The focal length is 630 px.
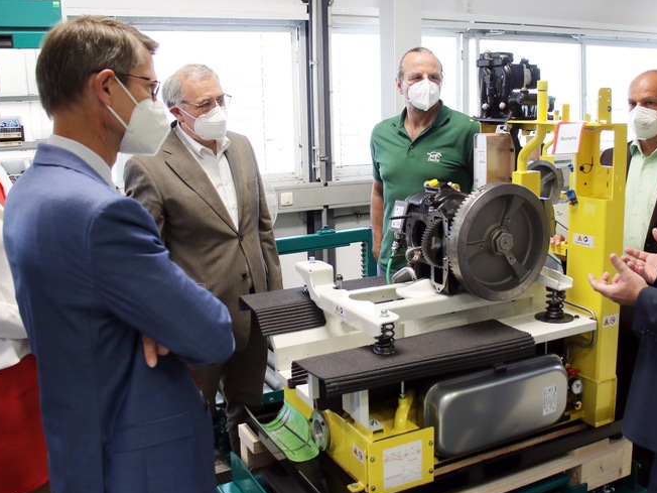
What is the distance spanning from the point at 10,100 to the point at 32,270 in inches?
82.8

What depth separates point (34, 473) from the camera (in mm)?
1836

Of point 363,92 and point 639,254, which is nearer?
point 639,254

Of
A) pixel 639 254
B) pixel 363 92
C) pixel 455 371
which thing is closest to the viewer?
pixel 455 371

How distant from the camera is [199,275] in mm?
2212

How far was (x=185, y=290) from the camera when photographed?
113 centimetres

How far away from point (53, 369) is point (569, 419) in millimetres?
1274

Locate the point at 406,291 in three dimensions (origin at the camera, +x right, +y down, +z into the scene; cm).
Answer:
(19, 11, 156)

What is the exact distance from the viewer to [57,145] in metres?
1.17

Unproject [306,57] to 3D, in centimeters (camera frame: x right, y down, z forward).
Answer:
(-14, -123, 415)

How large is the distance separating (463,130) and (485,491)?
1.62 m

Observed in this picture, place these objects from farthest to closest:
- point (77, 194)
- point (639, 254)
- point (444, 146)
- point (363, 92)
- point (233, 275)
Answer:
1. point (363, 92)
2. point (444, 146)
3. point (233, 275)
4. point (639, 254)
5. point (77, 194)

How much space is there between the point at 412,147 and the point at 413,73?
32cm

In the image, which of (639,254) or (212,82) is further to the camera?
(212,82)

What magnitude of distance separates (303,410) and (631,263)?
935 millimetres

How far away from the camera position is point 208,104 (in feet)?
7.35

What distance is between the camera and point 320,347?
154 cm

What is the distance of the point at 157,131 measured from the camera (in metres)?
1.31

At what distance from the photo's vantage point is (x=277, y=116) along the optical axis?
14.0 ft

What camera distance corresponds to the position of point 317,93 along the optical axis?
4137 millimetres

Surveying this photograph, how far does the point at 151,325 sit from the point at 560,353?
1.18 m

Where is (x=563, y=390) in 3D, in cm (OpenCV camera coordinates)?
(57, 35, 151)

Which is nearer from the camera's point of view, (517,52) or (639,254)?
(639,254)
